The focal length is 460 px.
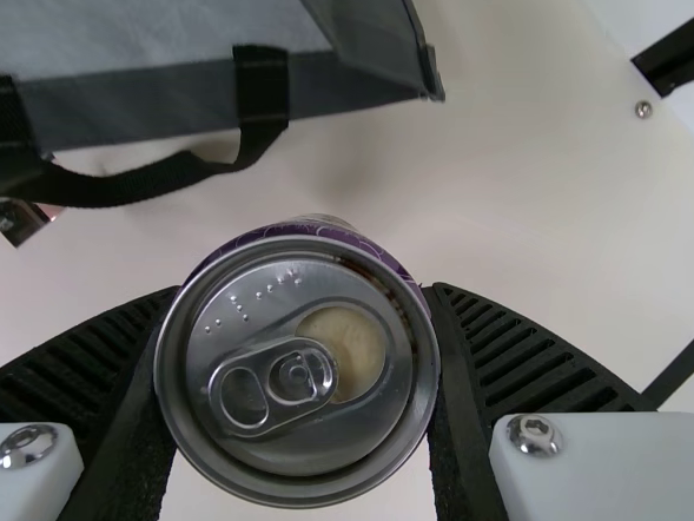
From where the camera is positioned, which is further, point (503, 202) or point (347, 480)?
point (503, 202)

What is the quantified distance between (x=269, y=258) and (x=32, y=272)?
29.2 cm

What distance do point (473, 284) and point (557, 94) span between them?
6.31 inches

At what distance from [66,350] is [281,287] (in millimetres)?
42

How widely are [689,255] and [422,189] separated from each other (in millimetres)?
221

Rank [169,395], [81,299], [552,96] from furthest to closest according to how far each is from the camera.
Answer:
[552,96] → [81,299] → [169,395]

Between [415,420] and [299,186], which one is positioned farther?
[299,186]

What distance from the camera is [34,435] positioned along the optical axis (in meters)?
0.06

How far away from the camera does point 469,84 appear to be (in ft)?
1.14

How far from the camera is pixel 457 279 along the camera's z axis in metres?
0.34

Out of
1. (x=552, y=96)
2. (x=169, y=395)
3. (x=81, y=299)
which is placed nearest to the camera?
(x=169, y=395)

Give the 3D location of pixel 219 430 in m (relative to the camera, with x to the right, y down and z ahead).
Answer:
(-0.025, 0.034, 0.091)

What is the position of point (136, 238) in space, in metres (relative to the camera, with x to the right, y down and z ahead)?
(-0.145, -0.015, 0.316)

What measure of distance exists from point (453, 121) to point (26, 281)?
31.9 cm

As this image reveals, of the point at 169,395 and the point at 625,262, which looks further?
the point at 625,262

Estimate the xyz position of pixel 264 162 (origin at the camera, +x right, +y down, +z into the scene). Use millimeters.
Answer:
(-58, -69, 328)

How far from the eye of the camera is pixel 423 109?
34.3cm

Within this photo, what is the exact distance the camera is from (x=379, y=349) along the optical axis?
0.09 metres

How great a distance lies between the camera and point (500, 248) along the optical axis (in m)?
0.35

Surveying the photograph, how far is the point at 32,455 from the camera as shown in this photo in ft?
0.20

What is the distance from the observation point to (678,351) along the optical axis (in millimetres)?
359

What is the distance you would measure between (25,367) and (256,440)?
44 mm

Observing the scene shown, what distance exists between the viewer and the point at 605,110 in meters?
0.36
